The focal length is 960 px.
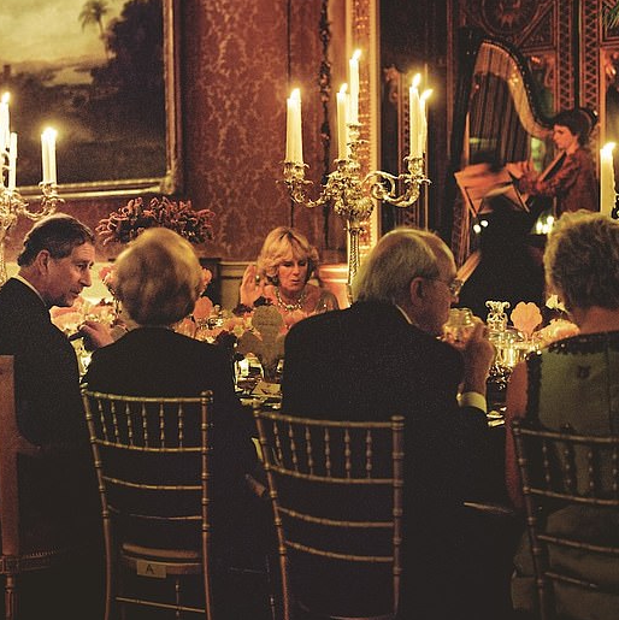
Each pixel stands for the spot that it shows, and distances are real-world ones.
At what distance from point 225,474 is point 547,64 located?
4565mm

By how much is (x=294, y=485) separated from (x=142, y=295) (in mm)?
663

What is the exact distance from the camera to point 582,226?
6.79ft

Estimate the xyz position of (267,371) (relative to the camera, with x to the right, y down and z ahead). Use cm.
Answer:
(-13, 19, 300)

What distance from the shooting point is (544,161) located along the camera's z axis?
608cm

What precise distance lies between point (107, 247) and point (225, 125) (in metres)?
1.10

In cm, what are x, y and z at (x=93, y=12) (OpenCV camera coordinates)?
(-146, -201, 639)

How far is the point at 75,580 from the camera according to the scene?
3337 millimetres

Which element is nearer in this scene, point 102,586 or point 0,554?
point 0,554

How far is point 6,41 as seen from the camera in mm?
6783

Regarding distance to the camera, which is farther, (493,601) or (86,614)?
(86,614)

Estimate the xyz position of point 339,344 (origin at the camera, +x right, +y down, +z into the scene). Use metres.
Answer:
(0.07, 0.08, 2.12)

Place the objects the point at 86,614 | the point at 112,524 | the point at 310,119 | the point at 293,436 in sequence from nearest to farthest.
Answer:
the point at 293,436 → the point at 112,524 → the point at 86,614 → the point at 310,119

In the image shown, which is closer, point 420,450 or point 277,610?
point 420,450

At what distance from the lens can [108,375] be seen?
2.48m

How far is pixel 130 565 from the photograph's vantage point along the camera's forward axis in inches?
101

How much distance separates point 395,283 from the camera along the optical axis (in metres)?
2.31

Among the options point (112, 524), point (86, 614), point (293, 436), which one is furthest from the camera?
point (86, 614)

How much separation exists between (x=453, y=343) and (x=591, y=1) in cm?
437

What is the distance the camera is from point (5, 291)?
9.59 feet

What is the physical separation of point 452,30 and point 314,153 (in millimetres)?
1513

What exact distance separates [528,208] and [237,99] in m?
1.95

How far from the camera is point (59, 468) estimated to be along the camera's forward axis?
2.77 metres
